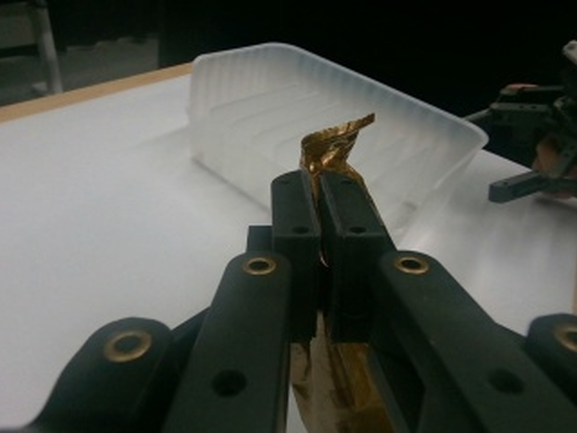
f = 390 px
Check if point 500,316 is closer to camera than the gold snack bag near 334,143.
No.

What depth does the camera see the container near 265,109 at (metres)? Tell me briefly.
From where the picture was taken, the container near 265,109 is about 0.403 m away.

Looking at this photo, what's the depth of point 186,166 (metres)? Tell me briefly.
The camera is separated from point 186,166 by 0.377 m.

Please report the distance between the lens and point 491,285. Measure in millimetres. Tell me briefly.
The depth of point 491,285 is 327 mm.

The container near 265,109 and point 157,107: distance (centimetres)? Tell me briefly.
The segment joining the container near 265,109 and point 157,107 has a length of 14.8 cm.

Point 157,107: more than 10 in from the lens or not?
Yes.

